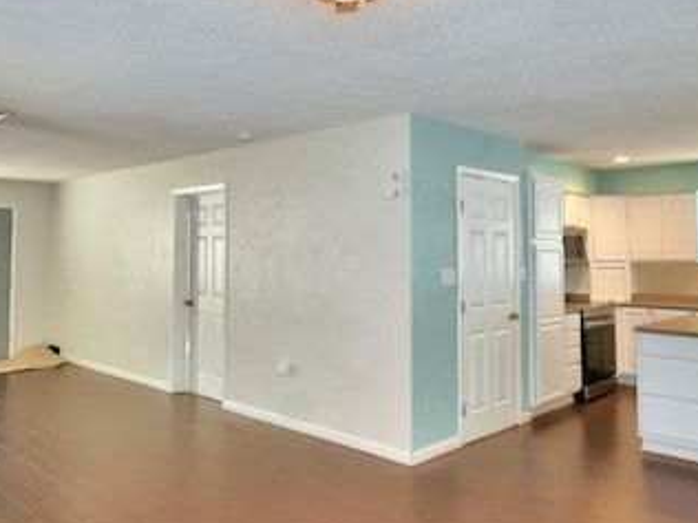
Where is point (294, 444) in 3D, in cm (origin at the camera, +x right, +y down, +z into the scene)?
(-43, 139, 478)

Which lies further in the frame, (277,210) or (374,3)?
(277,210)

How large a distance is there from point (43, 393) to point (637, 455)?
5528 millimetres

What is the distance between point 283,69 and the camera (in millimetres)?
3252

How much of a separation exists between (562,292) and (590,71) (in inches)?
127

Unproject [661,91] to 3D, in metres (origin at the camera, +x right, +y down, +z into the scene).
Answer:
(1.88, -1.04, 3.83)

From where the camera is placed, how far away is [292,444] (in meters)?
4.78

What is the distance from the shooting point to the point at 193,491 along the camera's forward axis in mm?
3839

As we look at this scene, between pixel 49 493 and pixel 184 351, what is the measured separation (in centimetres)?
288

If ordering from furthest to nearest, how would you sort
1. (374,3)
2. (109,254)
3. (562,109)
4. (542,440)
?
(109,254), (542,440), (562,109), (374,3)

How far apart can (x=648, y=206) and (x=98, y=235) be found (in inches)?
256

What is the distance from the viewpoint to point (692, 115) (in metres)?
4.52

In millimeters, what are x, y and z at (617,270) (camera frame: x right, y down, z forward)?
(3058, 80, 7348)

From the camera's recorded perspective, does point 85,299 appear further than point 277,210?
Yes

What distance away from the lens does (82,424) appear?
205 inches

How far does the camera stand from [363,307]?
467 cm

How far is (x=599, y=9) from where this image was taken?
2526 mm

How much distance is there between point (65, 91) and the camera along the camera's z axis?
3604mm

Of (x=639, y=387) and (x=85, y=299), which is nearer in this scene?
(x=639, y=387)

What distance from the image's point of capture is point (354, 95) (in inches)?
151

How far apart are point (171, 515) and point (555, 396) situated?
12.8 ft

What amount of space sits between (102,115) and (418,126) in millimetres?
2267

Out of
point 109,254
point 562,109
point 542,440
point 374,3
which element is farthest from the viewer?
point 109,254
